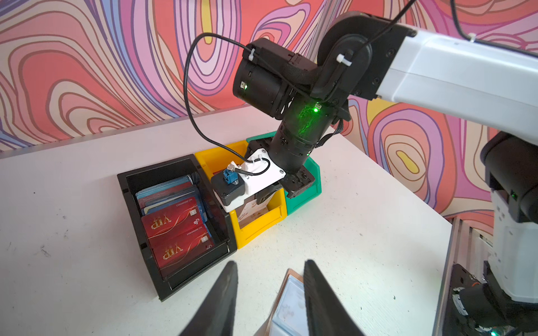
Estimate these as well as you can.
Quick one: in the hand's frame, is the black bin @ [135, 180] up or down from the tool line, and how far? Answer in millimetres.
Down by 75mm.
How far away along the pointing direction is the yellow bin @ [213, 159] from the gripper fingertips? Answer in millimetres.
300mm.
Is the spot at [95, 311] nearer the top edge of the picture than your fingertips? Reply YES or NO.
NO.
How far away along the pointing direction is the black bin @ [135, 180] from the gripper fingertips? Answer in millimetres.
209mm.
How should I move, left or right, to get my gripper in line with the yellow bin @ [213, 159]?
Left.
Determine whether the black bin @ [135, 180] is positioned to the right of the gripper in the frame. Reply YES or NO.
NO.
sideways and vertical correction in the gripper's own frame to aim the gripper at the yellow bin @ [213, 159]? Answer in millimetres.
Left by 119mm, then down by 81mm.
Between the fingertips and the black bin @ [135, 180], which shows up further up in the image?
The black bin @ [135, 180].
